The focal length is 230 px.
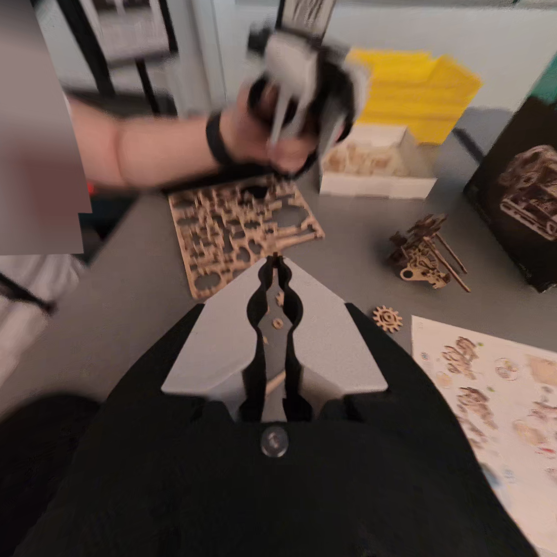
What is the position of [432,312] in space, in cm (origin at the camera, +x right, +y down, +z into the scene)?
(16.7, 3.6, 25.3)

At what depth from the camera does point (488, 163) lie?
0.331 meters

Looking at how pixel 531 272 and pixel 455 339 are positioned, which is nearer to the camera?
pixel 455 339

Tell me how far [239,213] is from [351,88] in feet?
0.711

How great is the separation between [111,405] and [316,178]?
0.412 meters

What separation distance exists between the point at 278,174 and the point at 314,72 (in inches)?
10.53

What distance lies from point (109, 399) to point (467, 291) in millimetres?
297

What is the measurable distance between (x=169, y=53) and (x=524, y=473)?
111.1cm

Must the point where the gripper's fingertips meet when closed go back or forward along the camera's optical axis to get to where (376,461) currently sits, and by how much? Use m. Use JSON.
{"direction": "back", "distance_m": 0.106}

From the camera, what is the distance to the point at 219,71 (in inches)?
89.91

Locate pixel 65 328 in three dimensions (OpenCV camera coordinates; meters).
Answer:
(-0.215, 0.051, 0.236)

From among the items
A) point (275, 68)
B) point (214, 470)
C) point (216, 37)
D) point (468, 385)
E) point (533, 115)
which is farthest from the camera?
point (216, 37)

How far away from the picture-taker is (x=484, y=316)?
25.1 centimetres

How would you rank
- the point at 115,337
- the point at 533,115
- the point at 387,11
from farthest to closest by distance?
the point at 387,11, the point at 533,115, the point at 115,337

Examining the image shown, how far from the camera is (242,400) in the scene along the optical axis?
0.075 m

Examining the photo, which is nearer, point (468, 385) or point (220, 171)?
point (468, 385)

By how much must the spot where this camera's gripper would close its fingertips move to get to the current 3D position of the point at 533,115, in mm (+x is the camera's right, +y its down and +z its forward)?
(298, -176, 118)

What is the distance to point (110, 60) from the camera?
2.028 feet

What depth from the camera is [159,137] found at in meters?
0.308

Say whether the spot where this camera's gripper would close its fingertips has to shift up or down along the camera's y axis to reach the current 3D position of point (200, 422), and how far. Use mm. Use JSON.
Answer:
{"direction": "down", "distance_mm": 49}

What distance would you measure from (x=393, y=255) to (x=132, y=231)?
13.49 inches

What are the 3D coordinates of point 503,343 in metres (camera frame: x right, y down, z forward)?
(0.225, 0.065, 0.234)

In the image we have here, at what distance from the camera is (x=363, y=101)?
123 millimetres

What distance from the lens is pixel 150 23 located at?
0.640 meters

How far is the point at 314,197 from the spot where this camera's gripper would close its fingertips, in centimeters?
25.3

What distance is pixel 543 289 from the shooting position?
0.849 ft

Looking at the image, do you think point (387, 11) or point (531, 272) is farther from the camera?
point (387, 11)
